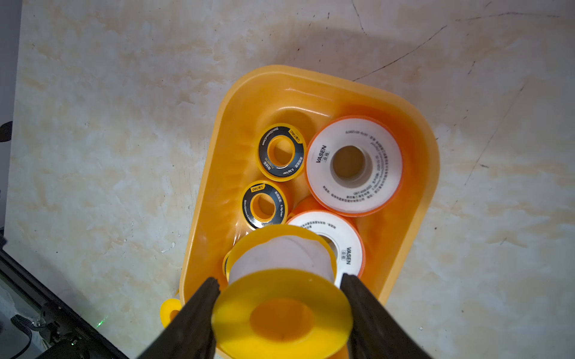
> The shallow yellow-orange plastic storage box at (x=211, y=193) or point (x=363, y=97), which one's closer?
Looks like point (x=363, y=97).
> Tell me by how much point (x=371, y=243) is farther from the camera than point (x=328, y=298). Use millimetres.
Roughly 93 millimetres farther from the camera.
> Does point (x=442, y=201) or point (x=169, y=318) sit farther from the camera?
Point (x=169, y=318) lies farther out.
